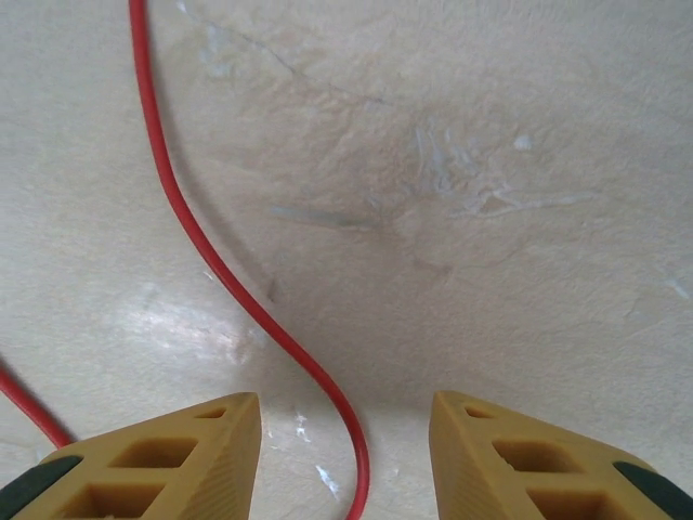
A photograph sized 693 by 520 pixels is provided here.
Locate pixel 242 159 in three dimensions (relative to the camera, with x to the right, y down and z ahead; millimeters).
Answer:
(-23, -22, 98)

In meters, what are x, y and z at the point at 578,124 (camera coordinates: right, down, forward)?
(0.050, -0.029, 0.091)

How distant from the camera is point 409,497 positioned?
0.371 ft

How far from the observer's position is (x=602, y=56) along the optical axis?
8.8 centimetres

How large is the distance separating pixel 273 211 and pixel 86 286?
0.174 feet

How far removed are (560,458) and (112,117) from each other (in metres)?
0.114

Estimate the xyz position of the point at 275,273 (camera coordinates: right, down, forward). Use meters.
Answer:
(-0.016, 0.004, 0.103)

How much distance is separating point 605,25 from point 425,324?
0.242ft

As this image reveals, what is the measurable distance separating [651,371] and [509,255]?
0.147 feet

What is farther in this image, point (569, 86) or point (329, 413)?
point (329, 413)

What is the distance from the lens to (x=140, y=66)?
9.5 cm

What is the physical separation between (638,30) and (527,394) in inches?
3.27

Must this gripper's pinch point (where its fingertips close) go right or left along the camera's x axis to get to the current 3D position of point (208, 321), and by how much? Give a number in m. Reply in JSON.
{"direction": "left", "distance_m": 0.035}

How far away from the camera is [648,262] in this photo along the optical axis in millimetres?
95

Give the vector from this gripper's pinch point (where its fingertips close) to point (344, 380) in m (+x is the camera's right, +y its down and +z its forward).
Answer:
(0.000, -0.003, 0.014)

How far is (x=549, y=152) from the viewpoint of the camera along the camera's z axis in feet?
0.303

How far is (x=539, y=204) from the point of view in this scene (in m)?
0.095

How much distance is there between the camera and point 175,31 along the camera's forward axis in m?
0.093

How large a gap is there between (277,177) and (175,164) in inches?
0.96

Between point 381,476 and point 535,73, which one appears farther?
point 381,476

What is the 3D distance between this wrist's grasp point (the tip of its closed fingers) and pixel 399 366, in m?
0.019

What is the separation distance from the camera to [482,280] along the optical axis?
9.9 centimetres

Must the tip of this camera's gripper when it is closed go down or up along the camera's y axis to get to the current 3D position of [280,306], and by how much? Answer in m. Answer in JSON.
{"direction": "up", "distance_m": 0.022}

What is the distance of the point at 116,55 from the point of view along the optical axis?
0.096 metres
